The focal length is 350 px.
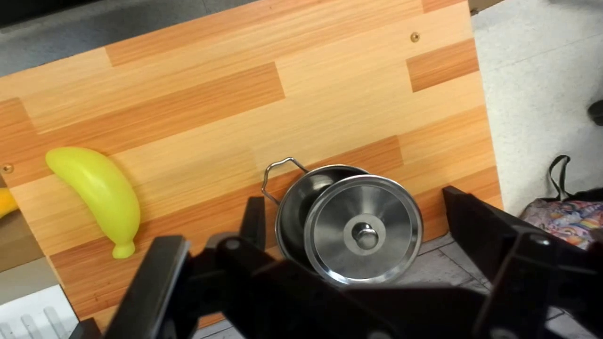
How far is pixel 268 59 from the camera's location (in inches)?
10.88

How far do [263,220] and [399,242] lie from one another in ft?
0.53

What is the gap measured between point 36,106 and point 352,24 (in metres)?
0.25

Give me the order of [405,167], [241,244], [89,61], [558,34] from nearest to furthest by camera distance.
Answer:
1. [241,244]
2. [89,61]
3. [405,167]
4. [558,34]

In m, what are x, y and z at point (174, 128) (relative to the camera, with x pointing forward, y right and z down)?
(0.276, -0.102, -0.034)

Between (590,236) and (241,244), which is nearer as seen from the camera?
(241,244)

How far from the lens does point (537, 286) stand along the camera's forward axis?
0.09m

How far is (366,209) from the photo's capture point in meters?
0.27

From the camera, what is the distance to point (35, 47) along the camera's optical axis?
2.479ft

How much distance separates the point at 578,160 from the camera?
0.98 metres

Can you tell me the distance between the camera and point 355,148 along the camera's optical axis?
0.989 feet

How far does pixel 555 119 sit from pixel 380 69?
91.2 centimetres

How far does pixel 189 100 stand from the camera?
273 millimetres

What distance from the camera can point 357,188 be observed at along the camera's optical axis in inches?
10.36

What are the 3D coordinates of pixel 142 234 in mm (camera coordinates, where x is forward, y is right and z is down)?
(288, -132, 53)

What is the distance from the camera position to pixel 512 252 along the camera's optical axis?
0.357ft

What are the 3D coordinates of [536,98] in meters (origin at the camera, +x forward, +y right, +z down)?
(0.927, 0.629, -0.194)

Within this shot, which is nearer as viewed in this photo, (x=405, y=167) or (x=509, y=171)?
(x=405, y=167)

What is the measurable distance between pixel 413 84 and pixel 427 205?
4.31 inches

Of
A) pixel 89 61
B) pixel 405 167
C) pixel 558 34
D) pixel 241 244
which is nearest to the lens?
pixel 241 244

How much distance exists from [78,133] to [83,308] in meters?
0.15

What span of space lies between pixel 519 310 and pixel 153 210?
269mm

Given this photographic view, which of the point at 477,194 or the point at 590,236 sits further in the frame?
the point at 590,236
